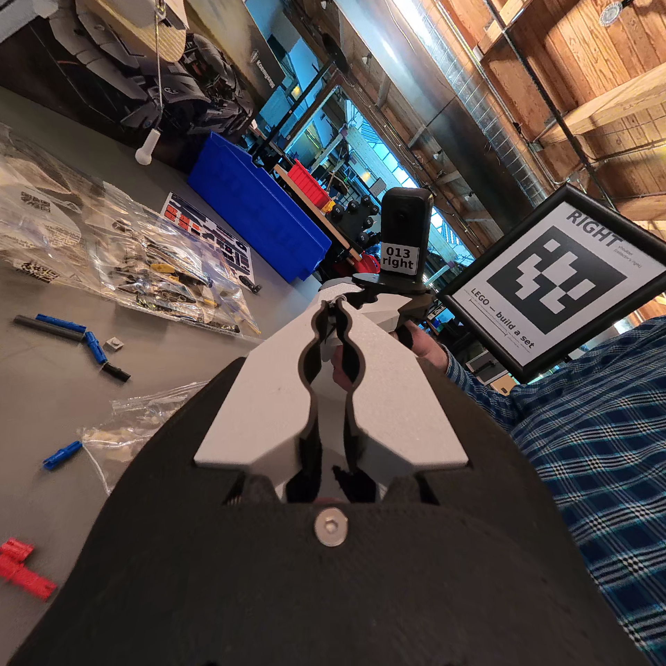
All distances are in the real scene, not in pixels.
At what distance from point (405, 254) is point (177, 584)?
10.84 inches

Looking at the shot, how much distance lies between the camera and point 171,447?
0.067m

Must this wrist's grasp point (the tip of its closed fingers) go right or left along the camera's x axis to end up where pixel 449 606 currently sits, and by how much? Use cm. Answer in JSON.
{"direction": "right", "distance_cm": 1.7}

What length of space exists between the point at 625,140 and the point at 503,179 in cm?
114.4

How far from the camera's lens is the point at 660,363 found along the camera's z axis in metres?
0.259

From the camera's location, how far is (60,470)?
13.5 cm

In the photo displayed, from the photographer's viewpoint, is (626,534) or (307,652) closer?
(307,652)

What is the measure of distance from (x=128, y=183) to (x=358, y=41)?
255.88 inches

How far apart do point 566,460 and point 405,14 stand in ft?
14.426

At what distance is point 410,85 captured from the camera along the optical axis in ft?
11.665

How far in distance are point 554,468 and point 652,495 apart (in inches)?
2.18

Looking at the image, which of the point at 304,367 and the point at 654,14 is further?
the point at 654,14

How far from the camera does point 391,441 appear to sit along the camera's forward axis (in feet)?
0.222

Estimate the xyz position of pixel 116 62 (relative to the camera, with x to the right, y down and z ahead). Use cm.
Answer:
(-26.8, -33.4, 34.5)

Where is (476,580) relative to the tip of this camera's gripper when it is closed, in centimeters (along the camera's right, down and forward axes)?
(2.2, 5.4, -10.9)

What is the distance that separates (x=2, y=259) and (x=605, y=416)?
472mm

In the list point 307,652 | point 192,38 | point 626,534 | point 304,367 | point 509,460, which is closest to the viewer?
point 307,652

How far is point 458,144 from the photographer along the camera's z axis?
12.210ft

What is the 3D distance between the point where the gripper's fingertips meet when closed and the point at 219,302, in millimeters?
220

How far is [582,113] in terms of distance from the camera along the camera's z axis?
2.806m

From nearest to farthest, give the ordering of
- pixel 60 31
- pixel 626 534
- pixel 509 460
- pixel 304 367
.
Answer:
pixel 509 460 < pixel 304 367 < pixel 626 534 < pixel 60 31

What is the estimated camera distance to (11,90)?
0.306m

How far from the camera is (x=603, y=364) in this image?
330 mm

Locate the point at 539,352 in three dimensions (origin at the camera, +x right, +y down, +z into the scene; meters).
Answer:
(0.391, 0.038, 0.529)

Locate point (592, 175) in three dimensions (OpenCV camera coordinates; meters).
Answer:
(2.722, -1.647, 2.925)

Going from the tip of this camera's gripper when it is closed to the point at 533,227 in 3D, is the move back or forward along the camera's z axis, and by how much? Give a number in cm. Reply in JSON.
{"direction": "forward", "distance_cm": 40.2}

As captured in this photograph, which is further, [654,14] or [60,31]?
[654,14]
